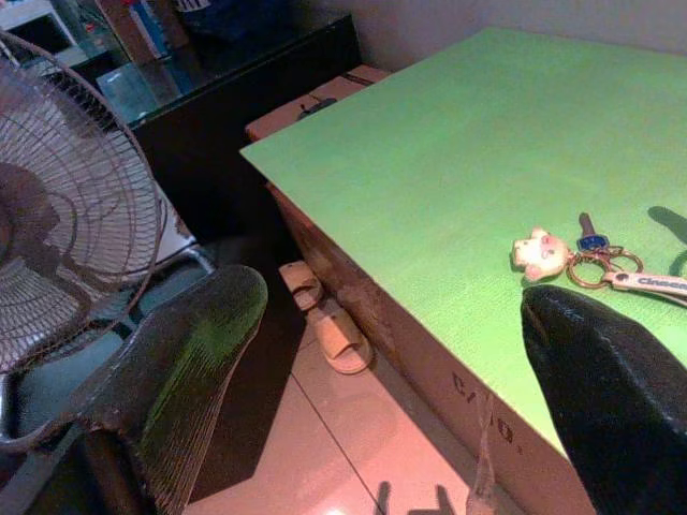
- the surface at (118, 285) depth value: 27.6 inches
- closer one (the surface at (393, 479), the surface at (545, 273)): The surface at (545, 273)
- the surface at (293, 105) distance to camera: 34.7 inches
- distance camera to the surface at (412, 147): 18.8 inches
